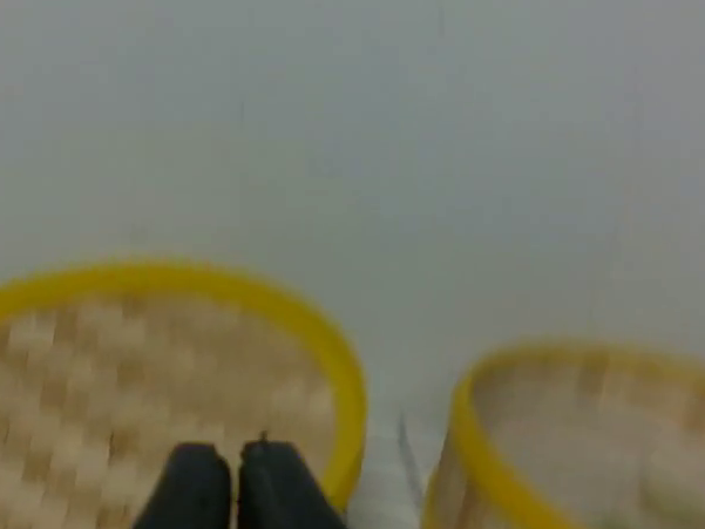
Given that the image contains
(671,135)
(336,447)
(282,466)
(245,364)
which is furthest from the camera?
(671,135)

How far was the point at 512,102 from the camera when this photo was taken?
1.986ft

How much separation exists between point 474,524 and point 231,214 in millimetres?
222

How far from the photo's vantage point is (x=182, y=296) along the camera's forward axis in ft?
1.937

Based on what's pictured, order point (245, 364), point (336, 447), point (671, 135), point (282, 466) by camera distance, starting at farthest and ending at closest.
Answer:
point (671, 135) > point (245, 364) > point (336, 447) > point (282, 466)

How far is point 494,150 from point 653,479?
8.18 inches

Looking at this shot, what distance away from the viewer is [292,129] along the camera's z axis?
0.597 m

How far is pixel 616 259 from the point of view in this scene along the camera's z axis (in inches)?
25.64

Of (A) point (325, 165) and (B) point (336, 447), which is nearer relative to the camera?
(B) point (336, 447)

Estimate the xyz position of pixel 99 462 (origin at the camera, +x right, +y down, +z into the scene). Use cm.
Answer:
(-12.4, 9.8, 51.1)

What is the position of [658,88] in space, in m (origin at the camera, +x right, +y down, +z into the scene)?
(0.167, -0.097, 0.612)

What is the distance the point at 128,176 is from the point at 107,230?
0.036 metres

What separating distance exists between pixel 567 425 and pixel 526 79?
8.02 inches

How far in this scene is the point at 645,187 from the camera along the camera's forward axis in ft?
2.083

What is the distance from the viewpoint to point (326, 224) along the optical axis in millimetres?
623

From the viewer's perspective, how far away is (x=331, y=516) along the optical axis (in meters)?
0.097

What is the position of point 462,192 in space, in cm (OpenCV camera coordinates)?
(6.3, -4.1, 62.4)

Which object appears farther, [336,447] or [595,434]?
[595,434]

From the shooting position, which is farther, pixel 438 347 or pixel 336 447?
pixel 438 347

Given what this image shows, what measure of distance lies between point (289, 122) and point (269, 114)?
0.012 meters

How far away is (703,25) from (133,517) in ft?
1.301

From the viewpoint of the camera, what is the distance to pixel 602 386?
66.0cm

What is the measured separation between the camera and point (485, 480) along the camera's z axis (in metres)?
0.506
